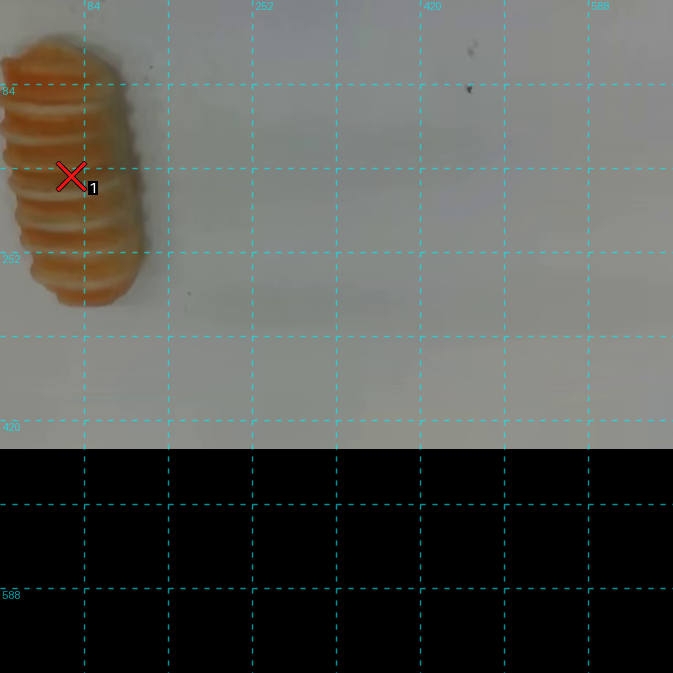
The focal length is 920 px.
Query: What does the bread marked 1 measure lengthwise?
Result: 0.147m
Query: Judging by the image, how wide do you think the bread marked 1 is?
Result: 0.070m
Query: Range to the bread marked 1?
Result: 0.464m
